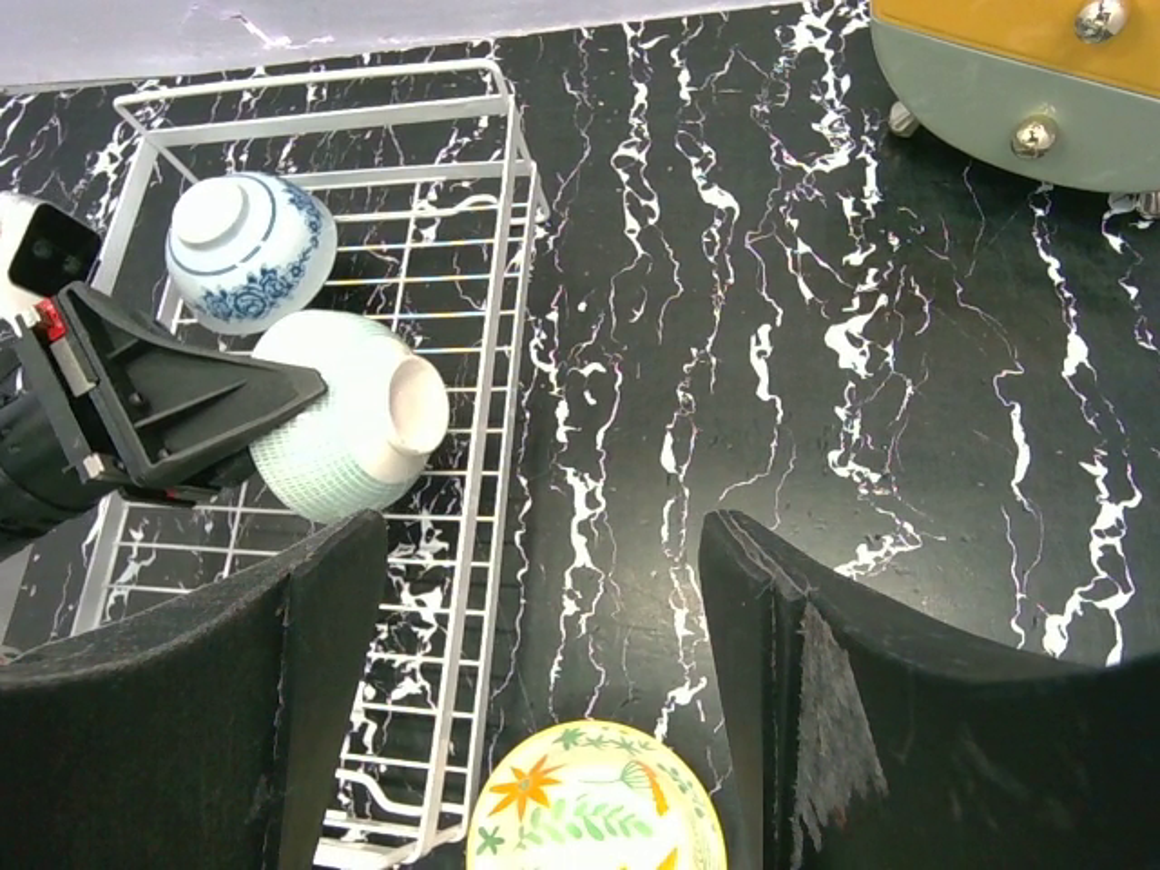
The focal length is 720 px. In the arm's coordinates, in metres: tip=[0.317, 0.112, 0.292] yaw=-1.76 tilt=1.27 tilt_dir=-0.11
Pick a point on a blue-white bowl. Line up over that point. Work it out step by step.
Blue-white bowl: pixel (251, 243)
Spot straight below the gripper: (672, 647)
Error right in the picture ≈ -0.237 m
Error up in the picture ≈ 0.239 m
Picture right, in the arm's axes = (cos(yaw), sin(yaw)) = (cos(-1.76), sin(-1.76)) = (-0.188, -0.982)
Picture up, in the arm's axes = (-sin(yaw), cos(yaw)) = (0.982, -0.188)
Move = error right × picture right + error up × picture up = -0.237 × (-0.188, -0.982) + 0.239 × (0.982, -0.188) = (0.279, 0.188) m
Goal = tip + move = (0.317, 0.112) + (0.279, 0.188) = (0.596, 0.300) m
Length of the move = √(0.279² + 0.188²) = 0.336 m
Lined up already (within 0.02 m)? 0.336 ≥ 0.02, so no
